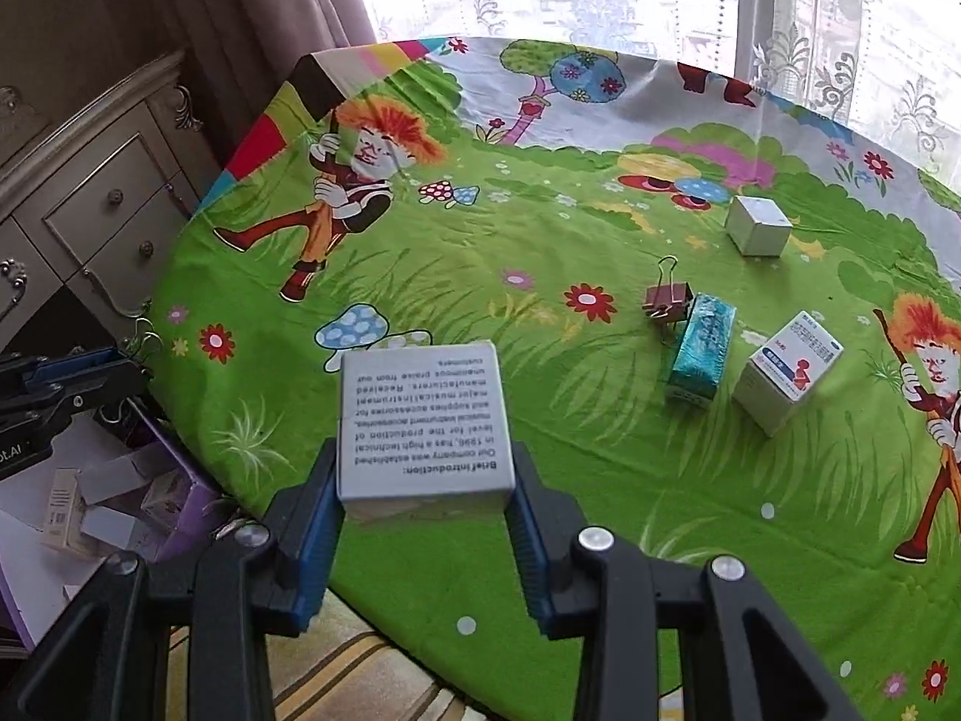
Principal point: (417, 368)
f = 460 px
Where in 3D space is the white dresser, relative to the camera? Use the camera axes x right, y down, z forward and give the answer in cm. (-53.0, -16.5, 51.5)
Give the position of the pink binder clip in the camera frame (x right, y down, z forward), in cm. (15.9, -2.1, 27.1)
